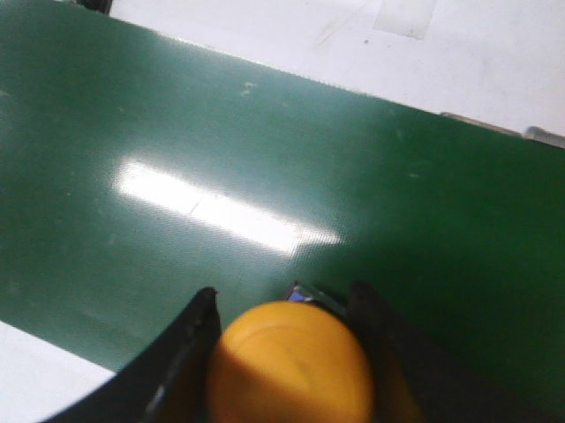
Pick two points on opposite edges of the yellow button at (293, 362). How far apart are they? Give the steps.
Actual span: about 3.3 cm
Opposite edges: (210, 362), (366, 362)
Apparent span = 366 - 210 = 156 px
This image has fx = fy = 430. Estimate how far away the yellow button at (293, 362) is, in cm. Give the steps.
Distance from the camera = focal length * actual span / apparent span = 430 * 3.3 / 156 = 9.1 cm
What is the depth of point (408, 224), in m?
0.18
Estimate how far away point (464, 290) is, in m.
0.17
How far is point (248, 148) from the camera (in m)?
0.19
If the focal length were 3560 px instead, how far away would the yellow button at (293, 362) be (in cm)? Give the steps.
Distance from the camera = focal length * actual span / apparent span = 3560 * 3.3 / 156 = 75.3 cm
